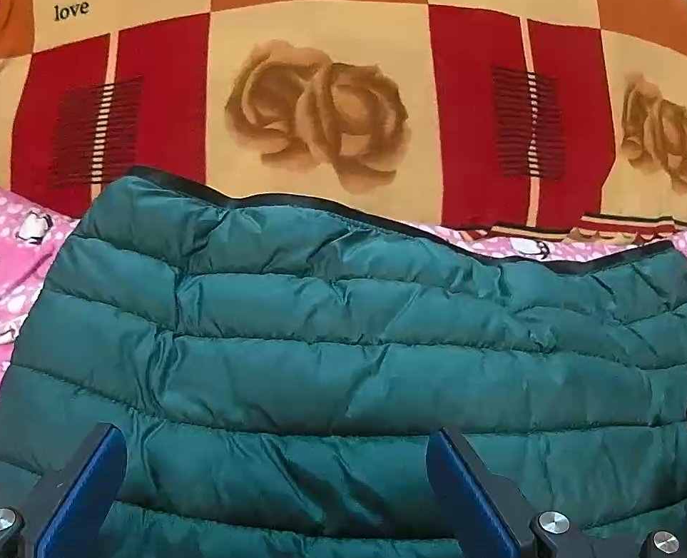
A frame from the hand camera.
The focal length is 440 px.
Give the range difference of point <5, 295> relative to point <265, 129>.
-0.152 m
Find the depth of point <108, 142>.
0.450 m
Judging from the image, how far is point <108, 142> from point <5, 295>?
0.229 m
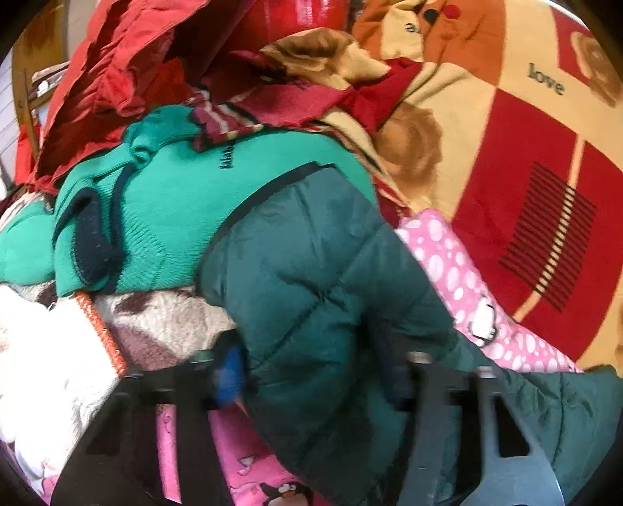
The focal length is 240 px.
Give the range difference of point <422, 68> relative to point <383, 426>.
0.115 m
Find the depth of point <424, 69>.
0.198 m
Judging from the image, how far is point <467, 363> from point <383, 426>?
0.091 m
